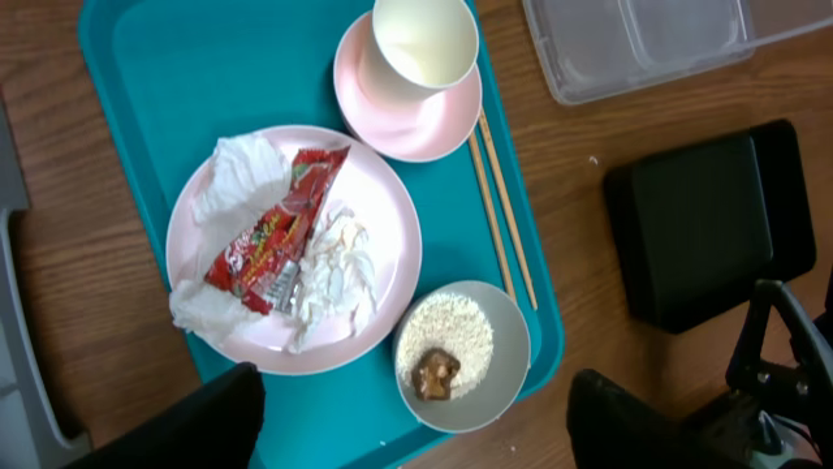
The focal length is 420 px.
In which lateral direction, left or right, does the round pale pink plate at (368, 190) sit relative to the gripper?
Left
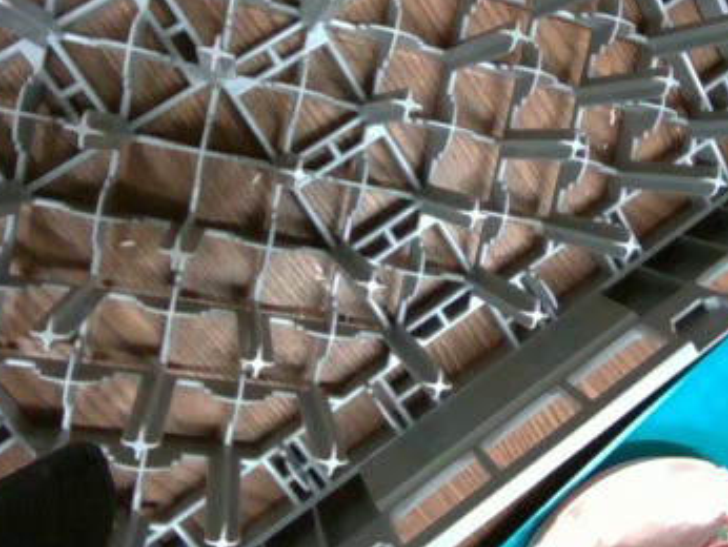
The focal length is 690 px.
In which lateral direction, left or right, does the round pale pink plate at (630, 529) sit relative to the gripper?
Right
